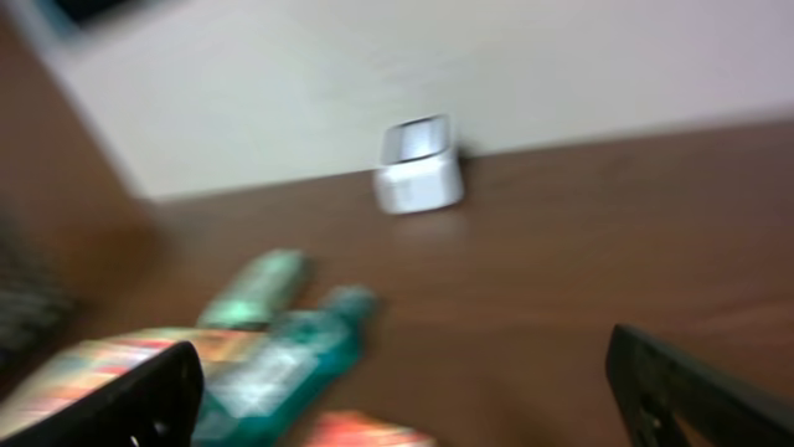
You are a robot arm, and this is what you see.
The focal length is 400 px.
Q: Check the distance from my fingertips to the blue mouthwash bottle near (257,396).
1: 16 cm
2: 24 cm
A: 2: 24 cm
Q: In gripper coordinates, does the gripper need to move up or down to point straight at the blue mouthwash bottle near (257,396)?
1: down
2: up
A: 1: down
